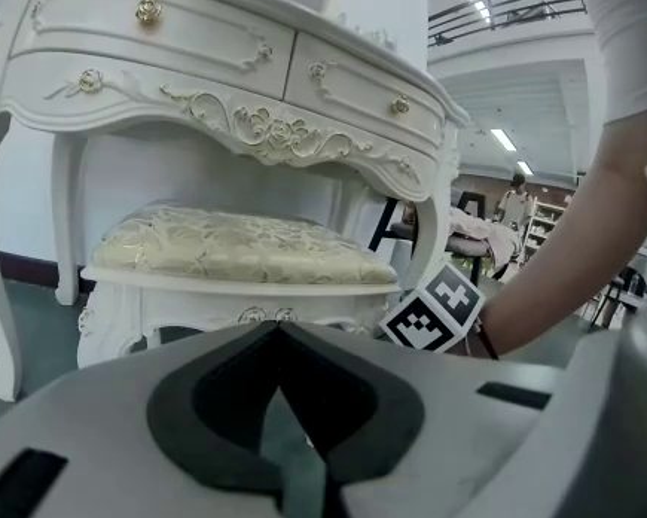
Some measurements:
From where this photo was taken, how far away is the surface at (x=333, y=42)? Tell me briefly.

The surface at (x=333, y=42) is at a depth of 10.3 inches.

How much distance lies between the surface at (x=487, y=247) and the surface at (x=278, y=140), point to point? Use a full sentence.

A straight line from the surface at (x=487, y=247) to the surface at (x=278, y=140) would be 26.7 inches long.

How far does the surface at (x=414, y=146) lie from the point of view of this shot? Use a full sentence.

The camera sees the surface at (x=414, y=146) at a depth of 16.0 inches.

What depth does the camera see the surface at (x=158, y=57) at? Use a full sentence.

From the viewpoint of this photo, the surface at (x=158, y=57) is 6.0 inches away.

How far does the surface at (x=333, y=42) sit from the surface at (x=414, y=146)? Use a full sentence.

From the surface at (x=414, y=146) to the surface at (x=333, y=42) it is 9.7 inches.

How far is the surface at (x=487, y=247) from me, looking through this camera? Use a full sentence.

The distance from the camera to the surface at (x=487, y=247) is 25.2 inches.

